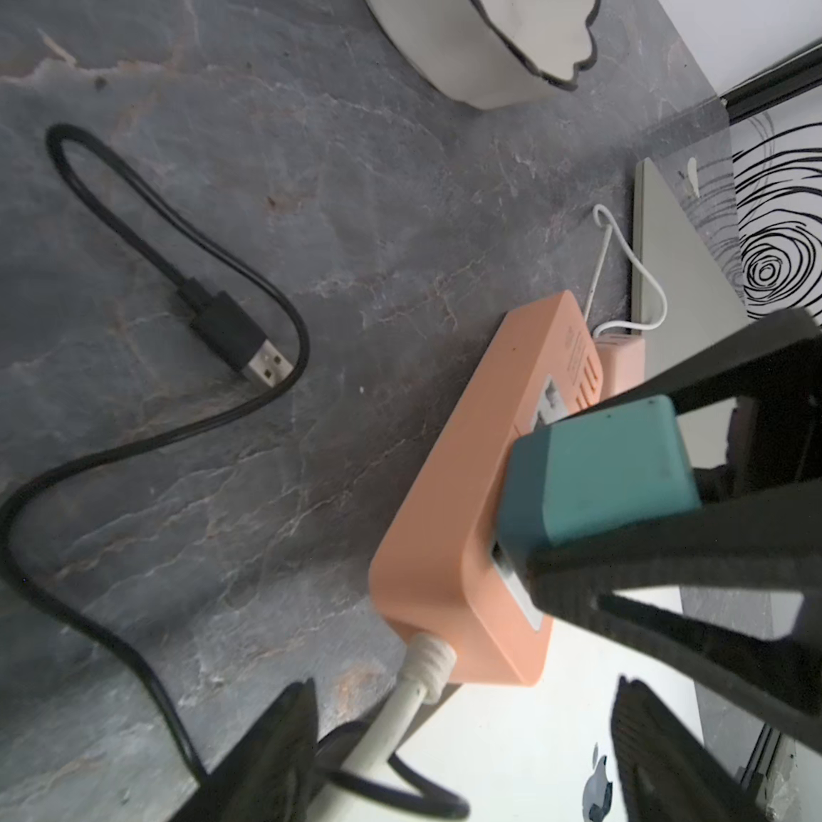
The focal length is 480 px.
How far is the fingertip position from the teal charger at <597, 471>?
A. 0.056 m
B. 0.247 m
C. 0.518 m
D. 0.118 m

A

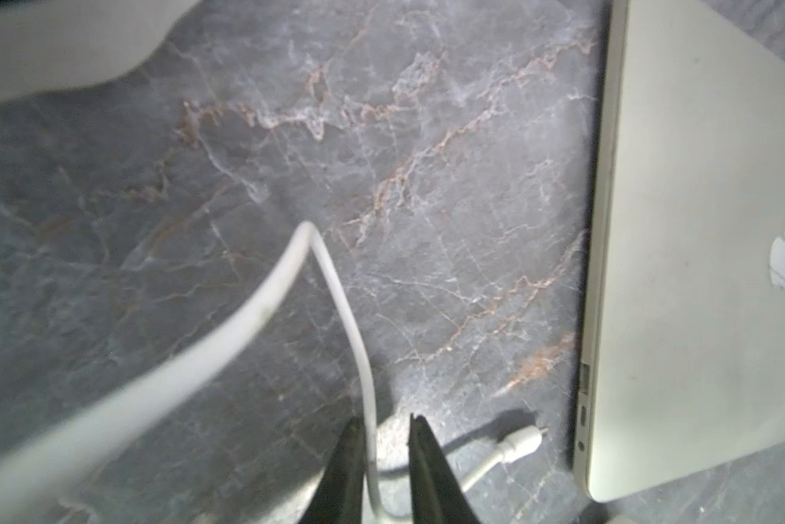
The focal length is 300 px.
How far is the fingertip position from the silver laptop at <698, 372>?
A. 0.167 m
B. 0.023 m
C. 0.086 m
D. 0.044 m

A

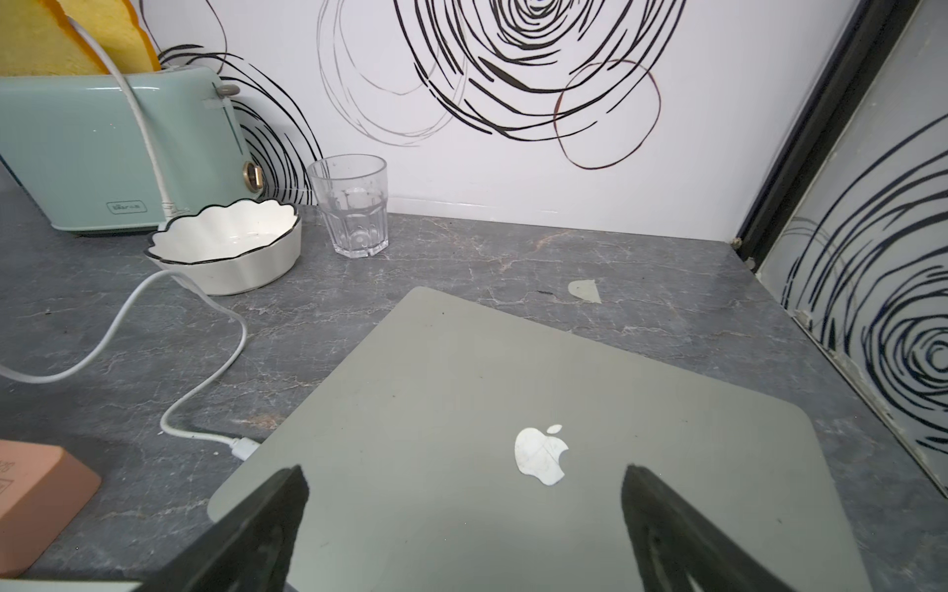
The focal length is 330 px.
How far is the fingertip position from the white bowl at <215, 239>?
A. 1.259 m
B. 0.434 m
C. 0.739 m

B

